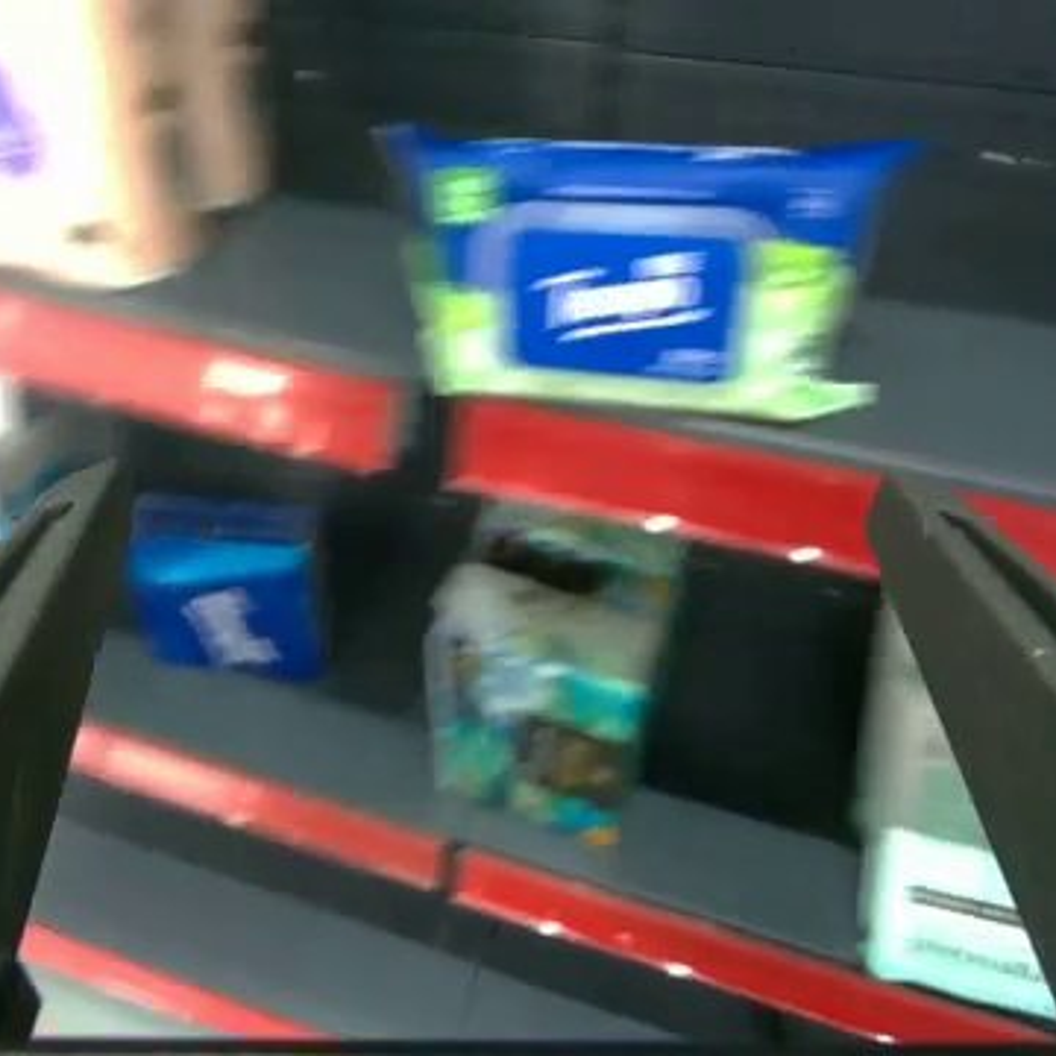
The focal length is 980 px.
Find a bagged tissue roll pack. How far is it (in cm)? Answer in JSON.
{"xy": [7, 118], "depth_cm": 42.8}
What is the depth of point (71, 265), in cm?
46.7
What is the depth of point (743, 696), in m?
0.792
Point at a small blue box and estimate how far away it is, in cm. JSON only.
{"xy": [221, 561], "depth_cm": 71.5}
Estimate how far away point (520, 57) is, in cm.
61.1
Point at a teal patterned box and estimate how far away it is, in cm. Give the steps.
Location: (555, 605)
Edge pixels: (425, 643), (648, 694)
Apparent size = √((648 − 425)² + (694 − 643)²) = 229 px
Physical size ≈ 13.9 cm
Depth = focal length × physical size ÷ apparent size = 980 × 13.9 ÷ 229 = 59.5 cm
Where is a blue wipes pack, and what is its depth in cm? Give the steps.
Location: (632, 268)
Edge pixels: (637, 403), (646, 146)
Apparent size = √((646 − 637)² + (403 − 146)²) = 257 px
Physical size ≈ 9.9 cm
Depth = focal length × physical size ÷ apparent size = 980 × 9.9 ÷ 257 = 37.8 cm
